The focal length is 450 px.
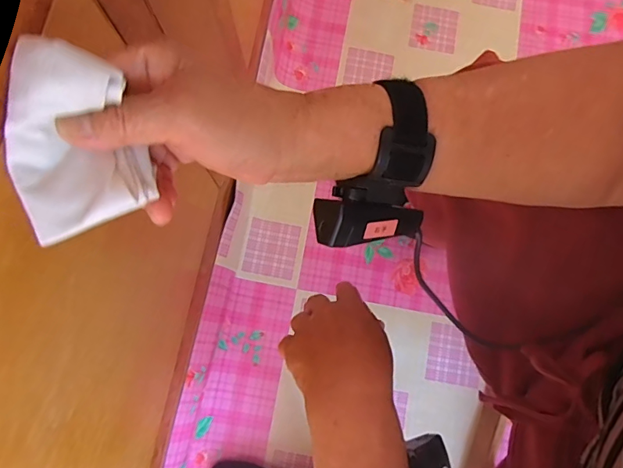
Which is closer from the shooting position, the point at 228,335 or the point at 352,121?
the point at 352,121

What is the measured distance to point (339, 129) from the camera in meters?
0.234

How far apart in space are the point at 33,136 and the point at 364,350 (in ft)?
0.761

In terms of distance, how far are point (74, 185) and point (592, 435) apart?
1.202 feet

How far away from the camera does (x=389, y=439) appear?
0.276 metres

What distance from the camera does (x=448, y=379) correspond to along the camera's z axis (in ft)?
2.367

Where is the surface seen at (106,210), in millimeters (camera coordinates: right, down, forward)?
(-94, -11, 206)

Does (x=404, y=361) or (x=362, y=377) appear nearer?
(x=362, y=377)

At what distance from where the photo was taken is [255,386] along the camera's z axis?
0.712m

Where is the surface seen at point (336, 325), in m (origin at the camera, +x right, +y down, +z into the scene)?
(0.019, 0.067, 0.328)

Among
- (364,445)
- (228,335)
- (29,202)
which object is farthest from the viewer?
(228,335)

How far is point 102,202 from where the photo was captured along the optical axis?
0.207m

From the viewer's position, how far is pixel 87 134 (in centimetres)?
20.3

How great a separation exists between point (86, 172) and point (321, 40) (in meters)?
0.721

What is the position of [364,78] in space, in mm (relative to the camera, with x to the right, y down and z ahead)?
(95, -276, 800)

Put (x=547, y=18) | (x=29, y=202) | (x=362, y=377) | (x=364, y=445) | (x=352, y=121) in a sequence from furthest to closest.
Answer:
(x=547, y=18), (x=362, y=377), (x=364, y=445), (x=352, y=121), (x=29, y=202)

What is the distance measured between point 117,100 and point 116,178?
35mm

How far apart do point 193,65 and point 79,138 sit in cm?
6.1

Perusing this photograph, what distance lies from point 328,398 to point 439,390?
0.493 metres

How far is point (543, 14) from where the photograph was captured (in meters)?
0.811

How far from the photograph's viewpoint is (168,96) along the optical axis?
0.204 metres

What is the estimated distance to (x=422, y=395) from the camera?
2.347ft
